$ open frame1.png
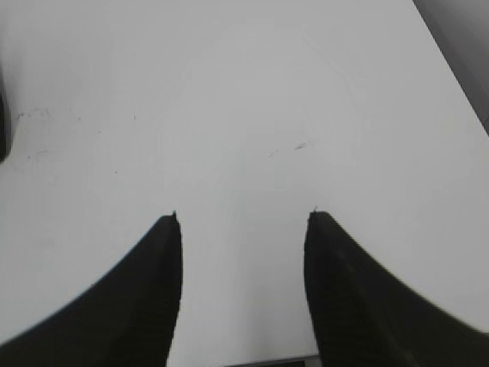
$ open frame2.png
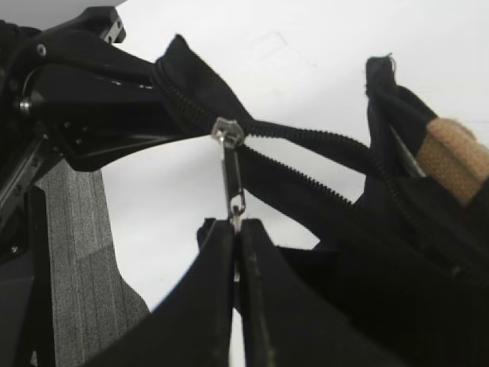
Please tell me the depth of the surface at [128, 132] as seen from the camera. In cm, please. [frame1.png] I'd say 41.7 centimeters.
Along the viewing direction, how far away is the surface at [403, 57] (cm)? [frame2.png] Roughly 35.9 centimeters.
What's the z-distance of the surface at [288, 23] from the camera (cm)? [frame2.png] Close to 42.9 centimeters.
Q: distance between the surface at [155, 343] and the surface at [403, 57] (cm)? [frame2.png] Just about 36.5 centimeters.
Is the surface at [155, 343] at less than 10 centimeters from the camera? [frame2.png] Yep
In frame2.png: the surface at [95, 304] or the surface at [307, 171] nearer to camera The surface at [307, 171] is the nearer one.
